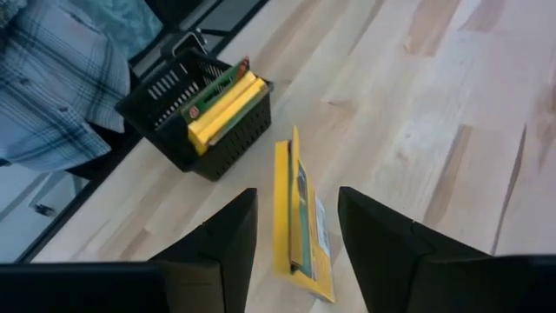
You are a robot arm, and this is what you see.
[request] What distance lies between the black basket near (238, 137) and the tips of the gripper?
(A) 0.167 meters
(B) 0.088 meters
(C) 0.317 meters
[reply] (A) 0.167 meters
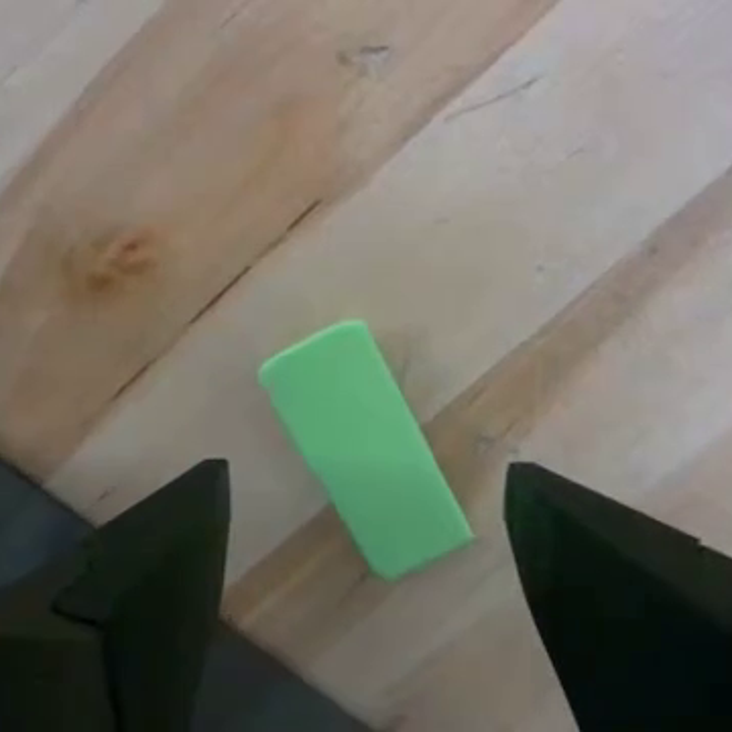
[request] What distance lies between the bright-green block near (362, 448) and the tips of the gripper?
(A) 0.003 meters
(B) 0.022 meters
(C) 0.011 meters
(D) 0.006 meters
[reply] (B) 0.022 meters
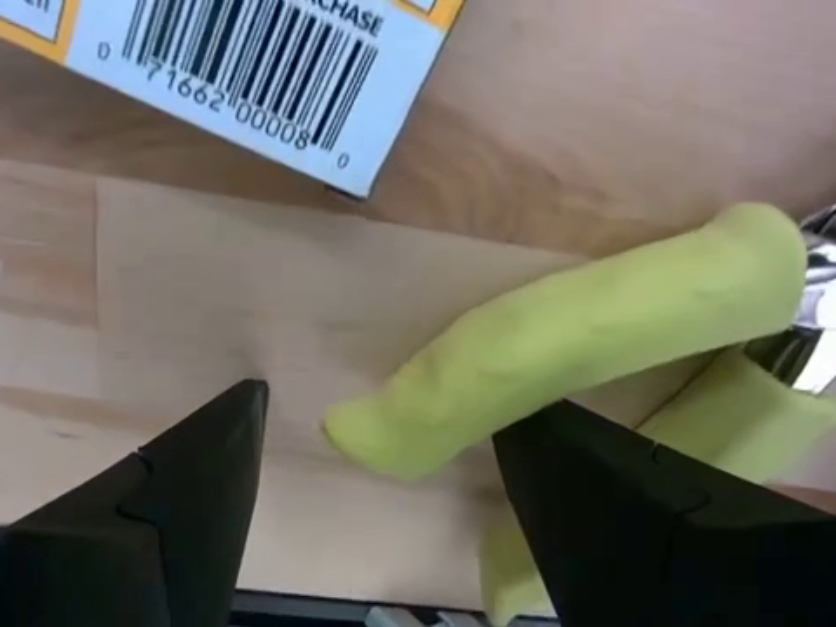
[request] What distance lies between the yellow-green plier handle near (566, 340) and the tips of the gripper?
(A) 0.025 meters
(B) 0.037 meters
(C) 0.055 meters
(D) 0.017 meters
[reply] (B) 0.037 meters
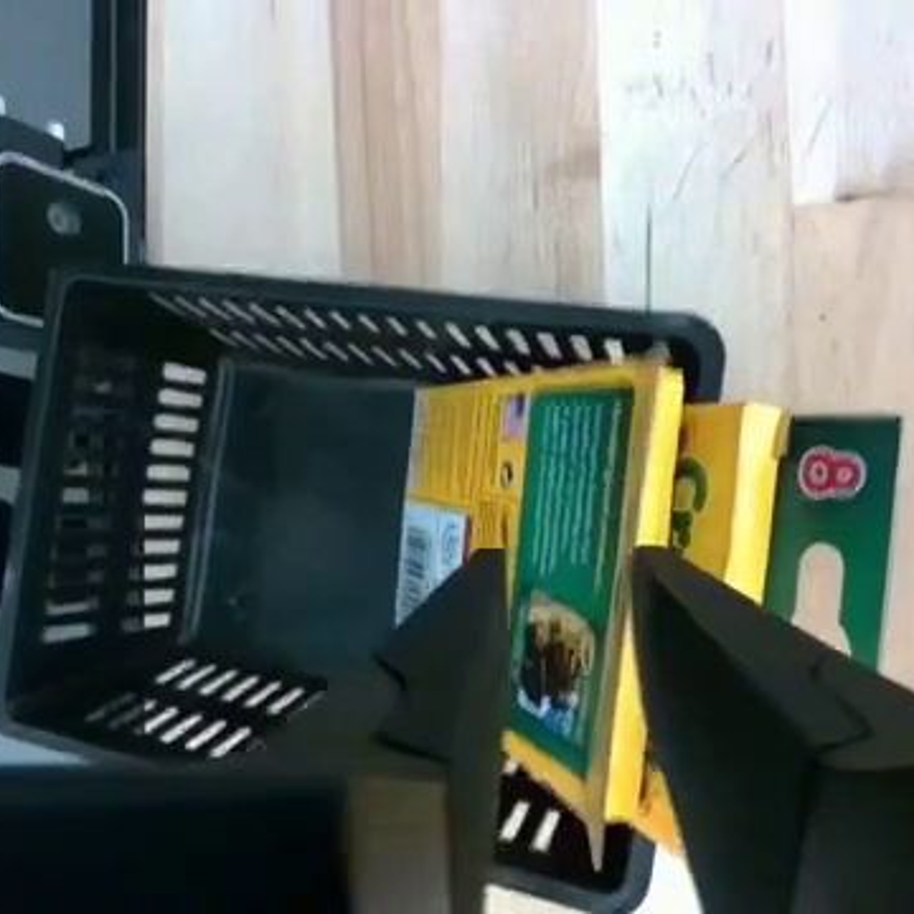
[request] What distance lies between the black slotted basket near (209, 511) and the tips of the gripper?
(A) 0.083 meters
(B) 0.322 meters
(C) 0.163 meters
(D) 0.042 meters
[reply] (C) 0.163 meters
